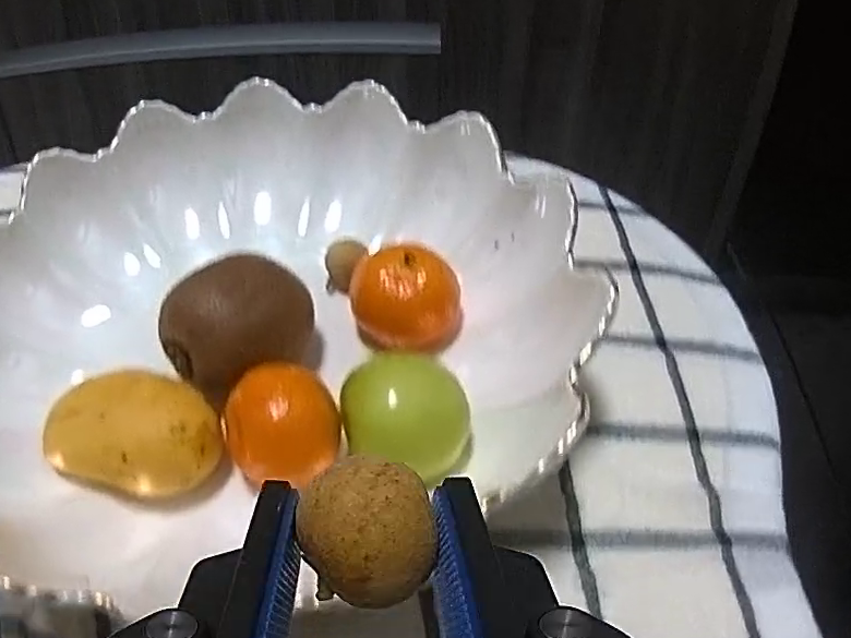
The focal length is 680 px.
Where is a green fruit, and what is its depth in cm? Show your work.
Position in the image: (405, 407)
Opposite edges: (343, 384), (469, 436)
Apparent span = √((469 − 343)² + (436 − 384)²) = 136 px
Actual span ≈ 4.8 cm
Distance = focal length × actual span ÷ apparent span = 680 × 4.8 ÷ 136 = 24.0 cm
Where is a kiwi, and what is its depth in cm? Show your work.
Position in the image: (241, 313)
Opposite edges: (167, 357), (304, 284)
Apparent span = √((304 − 167)² + (357 − 284)²) = 155 px
Actual span ≈ 6.2 cm
Distance = focal length × actual span ÷ apparent span = 680 × 6.2 ÷ 155 = 27.2 cm
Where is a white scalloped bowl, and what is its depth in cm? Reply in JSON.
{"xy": [59, 288], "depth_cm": 31.3}
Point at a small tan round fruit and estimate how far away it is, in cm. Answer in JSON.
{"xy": [362, 525], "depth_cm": 10.7}
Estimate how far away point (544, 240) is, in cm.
28.1
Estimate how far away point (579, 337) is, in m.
0.233
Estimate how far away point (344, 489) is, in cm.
11.0
